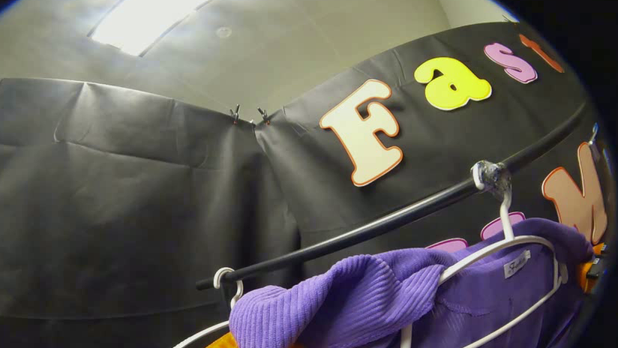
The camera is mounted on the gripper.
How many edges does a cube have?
A cube has 12 edges.
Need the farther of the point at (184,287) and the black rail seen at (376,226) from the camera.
The point at (184,287).
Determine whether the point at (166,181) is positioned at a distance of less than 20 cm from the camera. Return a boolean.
False
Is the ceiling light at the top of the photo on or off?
The ceiling light is on.
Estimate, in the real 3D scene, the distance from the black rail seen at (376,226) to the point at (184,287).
35.1 cm.
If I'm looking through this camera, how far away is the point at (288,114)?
93.2 cm.
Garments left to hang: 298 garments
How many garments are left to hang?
There are 298 garments left to hang.
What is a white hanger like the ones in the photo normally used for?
It is normally used for hanging up clothes so they stay neat and off the floor.
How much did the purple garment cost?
I can't tell what the purple garment cost from the photo.
